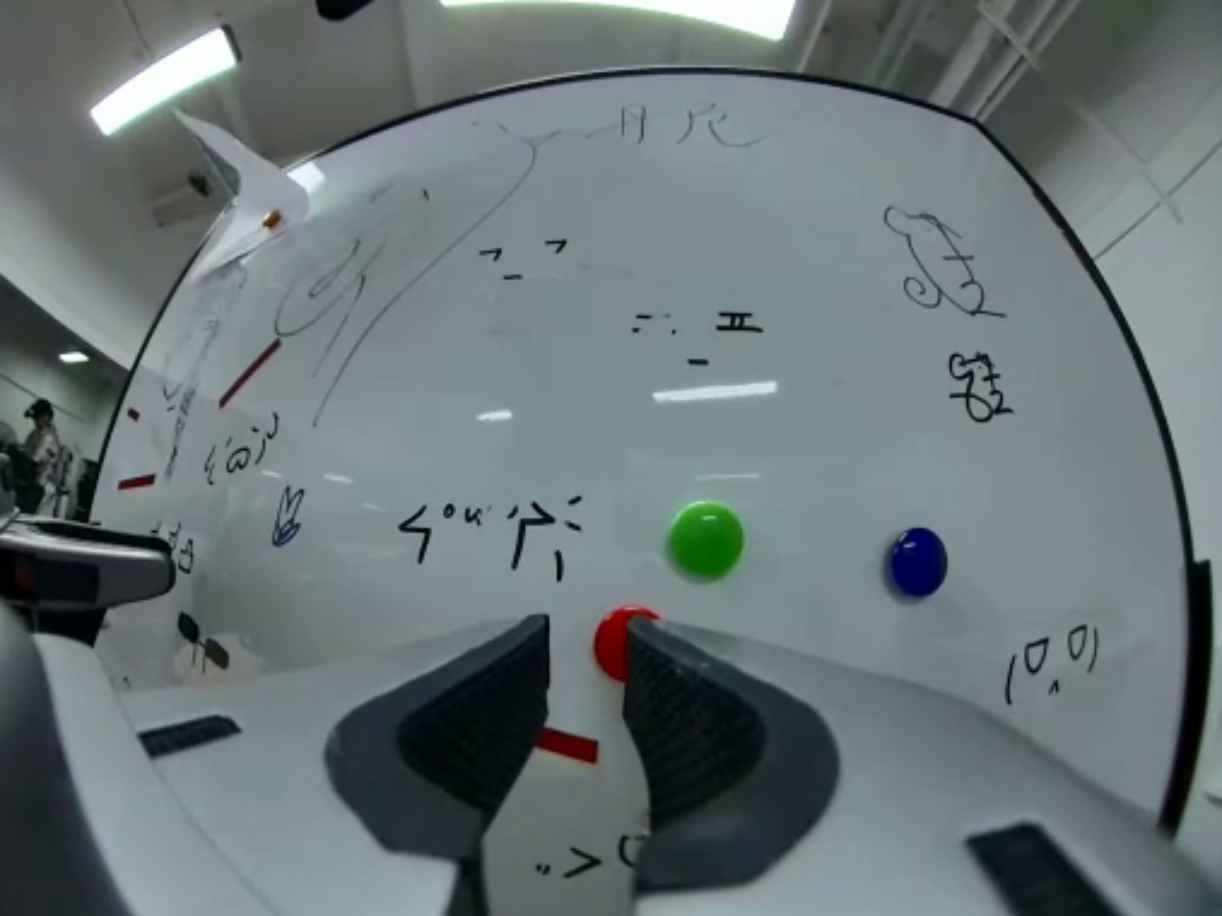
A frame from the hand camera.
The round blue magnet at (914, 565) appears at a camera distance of 4.6 inches.
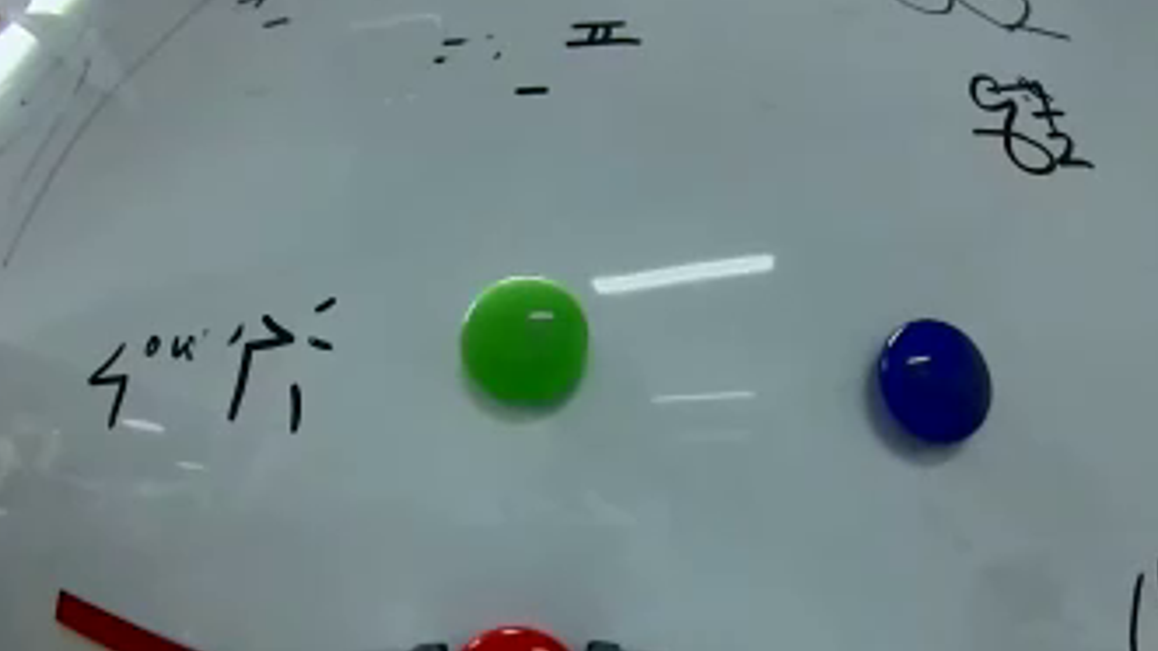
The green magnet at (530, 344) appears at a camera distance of 4.6 inches.
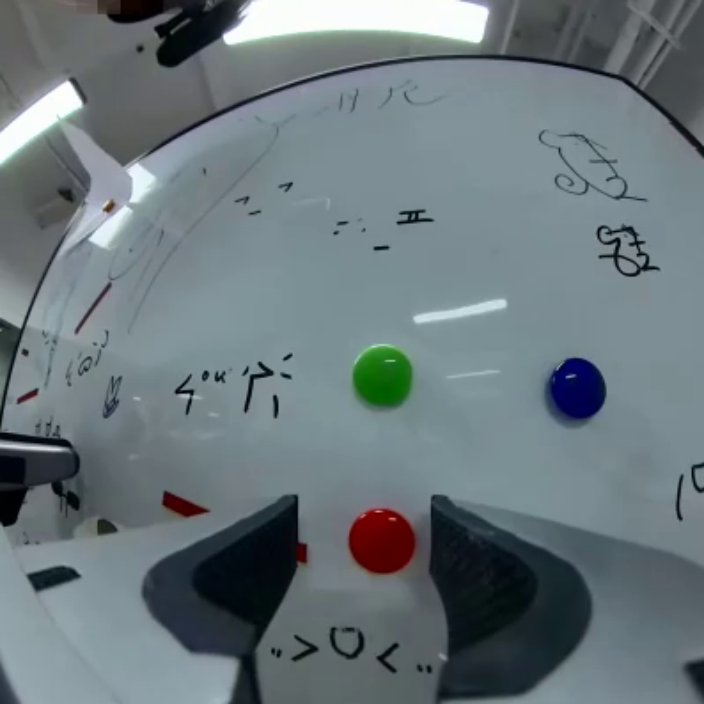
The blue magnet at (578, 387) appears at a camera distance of 4.2 inches.
